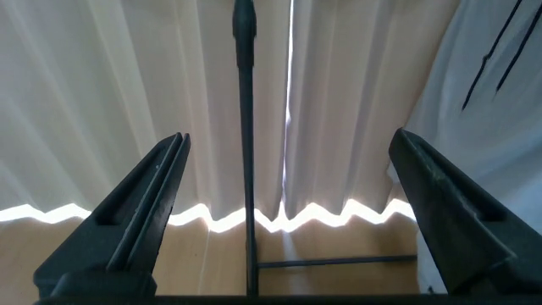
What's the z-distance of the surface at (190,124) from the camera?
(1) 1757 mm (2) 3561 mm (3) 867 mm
3
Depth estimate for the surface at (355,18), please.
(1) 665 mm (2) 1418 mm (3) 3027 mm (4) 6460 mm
1
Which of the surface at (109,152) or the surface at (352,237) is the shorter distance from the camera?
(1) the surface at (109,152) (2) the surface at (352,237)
1
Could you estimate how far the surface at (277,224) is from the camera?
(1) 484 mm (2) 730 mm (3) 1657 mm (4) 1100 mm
4
